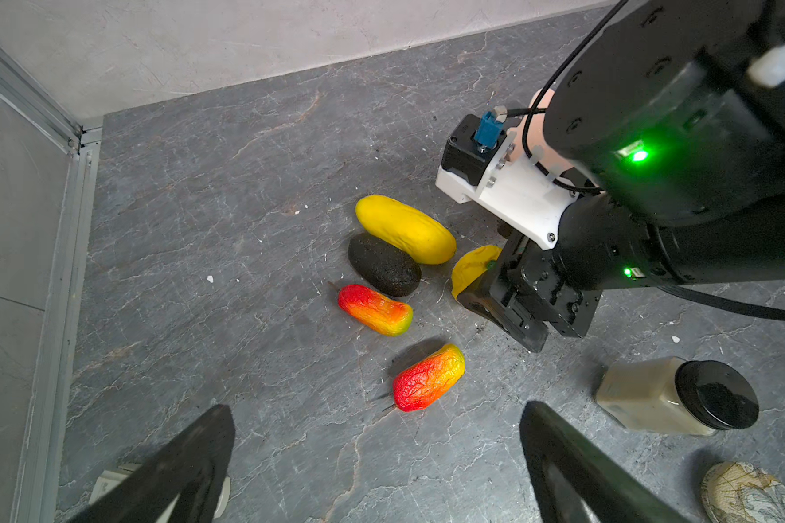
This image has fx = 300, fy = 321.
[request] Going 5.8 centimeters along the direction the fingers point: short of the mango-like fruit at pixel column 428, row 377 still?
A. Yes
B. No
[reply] A. Yes
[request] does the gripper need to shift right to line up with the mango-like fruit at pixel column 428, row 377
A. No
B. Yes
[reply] B. Yes
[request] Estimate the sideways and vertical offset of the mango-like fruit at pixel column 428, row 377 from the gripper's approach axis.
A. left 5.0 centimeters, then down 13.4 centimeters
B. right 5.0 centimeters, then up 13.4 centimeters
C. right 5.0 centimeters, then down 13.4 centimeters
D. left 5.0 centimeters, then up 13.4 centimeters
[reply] C. right 5.0 centimeters, then down 13.4 centimeters
